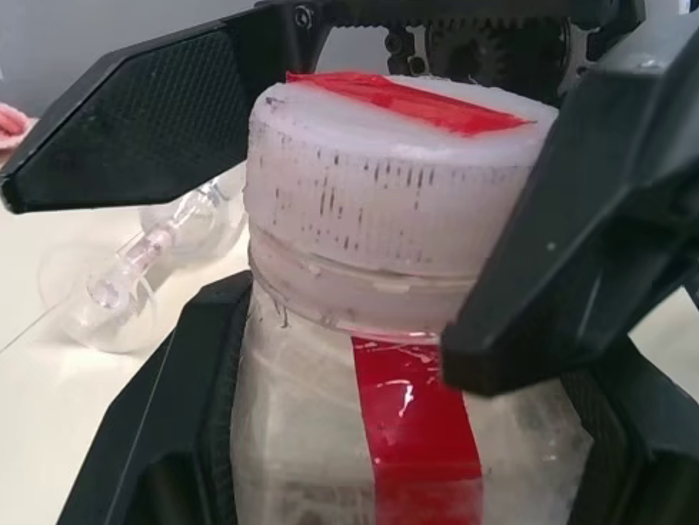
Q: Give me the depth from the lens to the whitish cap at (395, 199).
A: It's roughly 0.057 m from the lens.
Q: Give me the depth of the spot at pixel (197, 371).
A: It's roughly 0.065 m from the lens.
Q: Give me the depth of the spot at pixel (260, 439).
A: It's roughly 0.061 m from the lens.
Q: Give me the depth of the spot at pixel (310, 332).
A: It's roughly 0.066 m from the lens.
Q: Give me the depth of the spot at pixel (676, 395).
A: It's roughly 0.067 m from the lens.
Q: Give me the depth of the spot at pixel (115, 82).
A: It's roughly 0.079 m from the lens.
